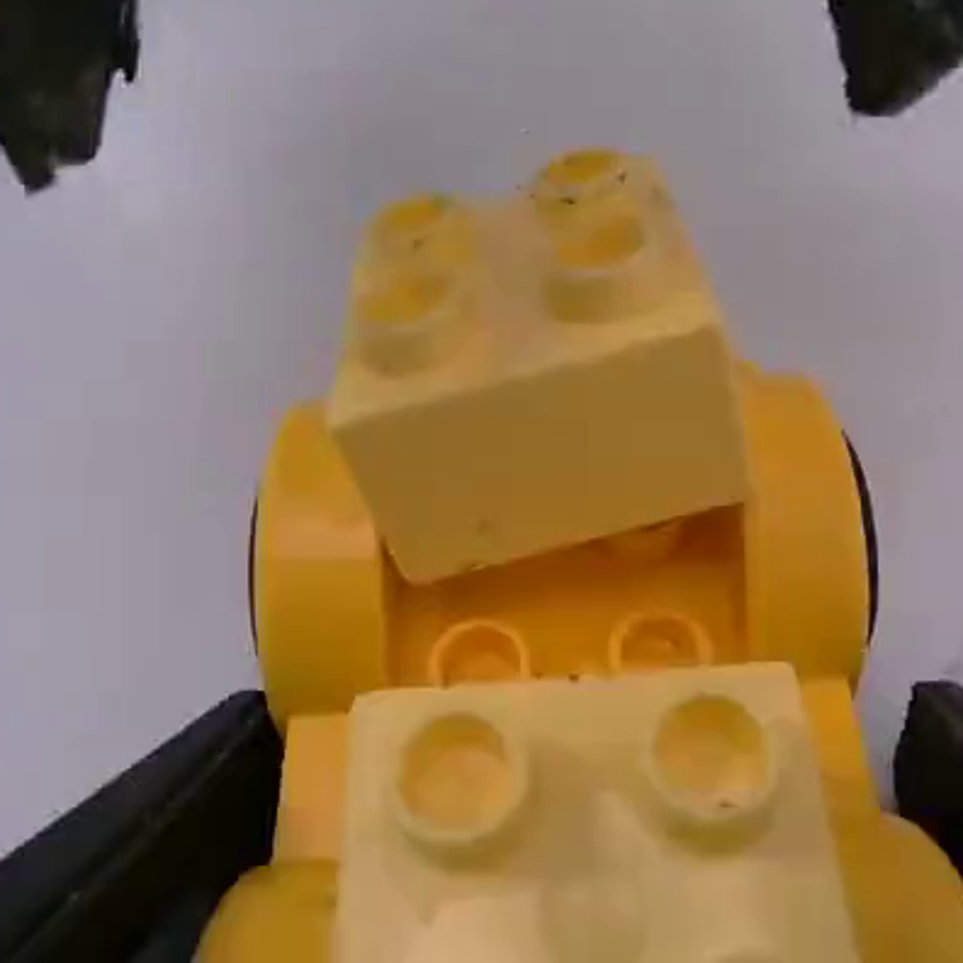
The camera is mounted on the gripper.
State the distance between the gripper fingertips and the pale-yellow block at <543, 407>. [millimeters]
39 mm
